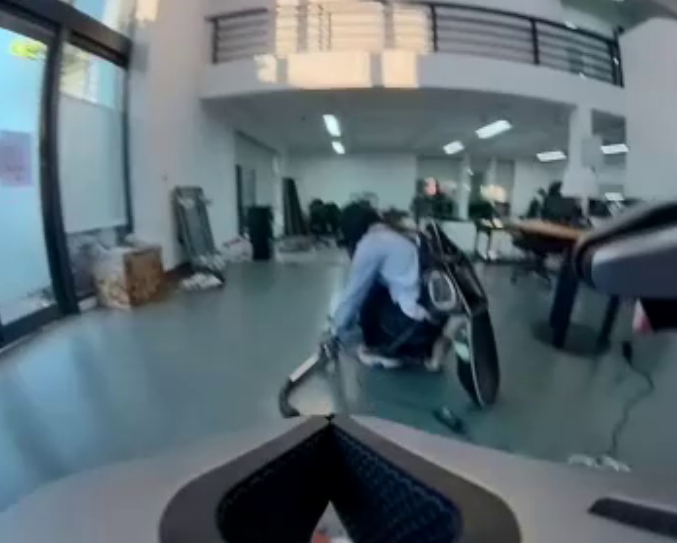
Where along the depth axis is the point at (355,2), counting from the camera? ~3.37 m
What depth would a depth sensor at the camera report for the point at (156,43)? ~2.51 m
Find the distance between the point at (148,164) and the point at (537,92). ~5.20 m
Check which of the point at (537,92) and the point at (148,164) is farther from the camera. the point at (537,92)
How far from the camera would you say the point at (220,34) is? ~3.53 m
